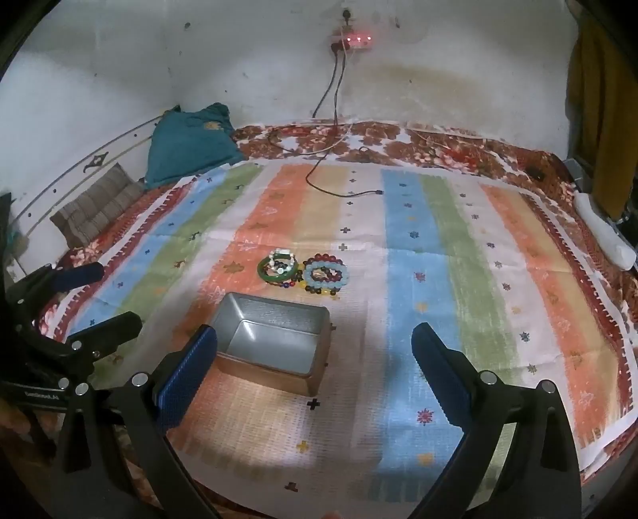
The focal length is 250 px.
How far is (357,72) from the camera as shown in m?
0.808

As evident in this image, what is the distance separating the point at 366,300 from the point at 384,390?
14.6 centimetres

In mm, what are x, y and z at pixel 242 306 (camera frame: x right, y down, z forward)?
(-107, 64, 333)

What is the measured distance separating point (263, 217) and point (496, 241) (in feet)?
1.819

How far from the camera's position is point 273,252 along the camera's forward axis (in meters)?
0.466

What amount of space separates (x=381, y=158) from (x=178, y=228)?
27.01 inches

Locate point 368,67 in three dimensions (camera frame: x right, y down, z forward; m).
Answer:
(0.212, -0.818, 0.780)

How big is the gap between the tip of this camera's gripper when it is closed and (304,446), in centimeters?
19.2

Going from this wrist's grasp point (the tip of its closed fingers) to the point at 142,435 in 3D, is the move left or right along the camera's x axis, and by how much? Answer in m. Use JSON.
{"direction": "left", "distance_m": 0.051}

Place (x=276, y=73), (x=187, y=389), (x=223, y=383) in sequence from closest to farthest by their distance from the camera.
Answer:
1. (x=187, y=389)
2. (x=223, y=383)
3. (x=276, y=73)

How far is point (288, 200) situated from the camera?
0.612 m

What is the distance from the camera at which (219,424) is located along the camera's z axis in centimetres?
23.3

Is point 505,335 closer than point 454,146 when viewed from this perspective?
Yes

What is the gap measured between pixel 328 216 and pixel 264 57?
0.917 metres

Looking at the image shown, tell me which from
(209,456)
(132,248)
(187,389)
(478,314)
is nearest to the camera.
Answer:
(187,389)

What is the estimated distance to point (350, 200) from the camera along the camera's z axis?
59.3 cm

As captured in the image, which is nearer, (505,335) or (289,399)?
(289,399)

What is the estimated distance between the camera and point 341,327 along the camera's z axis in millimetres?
346

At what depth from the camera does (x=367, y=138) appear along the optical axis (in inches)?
34.69

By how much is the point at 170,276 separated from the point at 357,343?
14.90 inches

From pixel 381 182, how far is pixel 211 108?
98.4 cm

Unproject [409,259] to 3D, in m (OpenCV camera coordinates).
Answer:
(0.167, -0.003, 0.429)

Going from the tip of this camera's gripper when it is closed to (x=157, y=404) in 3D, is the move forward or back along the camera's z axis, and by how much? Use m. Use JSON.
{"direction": "back", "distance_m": 0.072}

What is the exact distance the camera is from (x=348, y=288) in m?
0.397

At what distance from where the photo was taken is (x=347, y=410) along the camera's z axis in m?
0.252

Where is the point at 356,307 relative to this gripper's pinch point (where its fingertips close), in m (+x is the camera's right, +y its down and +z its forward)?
(0.057, 0.033, 0.239)

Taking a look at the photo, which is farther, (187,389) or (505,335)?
(505,335)
